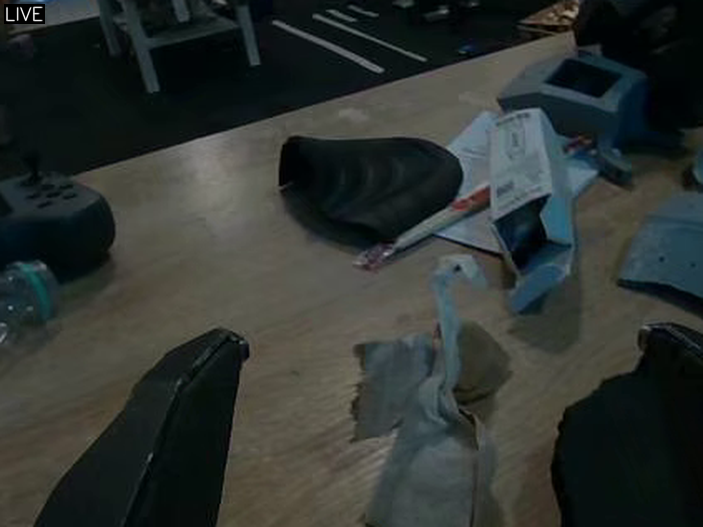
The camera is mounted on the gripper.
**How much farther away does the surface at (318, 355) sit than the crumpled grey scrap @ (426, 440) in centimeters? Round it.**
~5 cm

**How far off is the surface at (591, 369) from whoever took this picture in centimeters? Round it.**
~26 cm

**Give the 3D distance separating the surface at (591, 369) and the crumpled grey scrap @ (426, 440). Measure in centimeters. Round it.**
~8 cm

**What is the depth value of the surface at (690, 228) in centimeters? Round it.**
~30 cm

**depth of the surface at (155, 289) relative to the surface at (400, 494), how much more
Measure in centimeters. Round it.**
~13 cm

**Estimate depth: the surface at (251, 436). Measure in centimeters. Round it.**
~26 cm

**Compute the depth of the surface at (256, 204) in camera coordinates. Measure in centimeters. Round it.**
~41 cm

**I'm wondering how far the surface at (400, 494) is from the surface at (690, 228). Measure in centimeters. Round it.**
~19 cm

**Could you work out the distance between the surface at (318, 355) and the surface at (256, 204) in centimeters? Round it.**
~15 cm

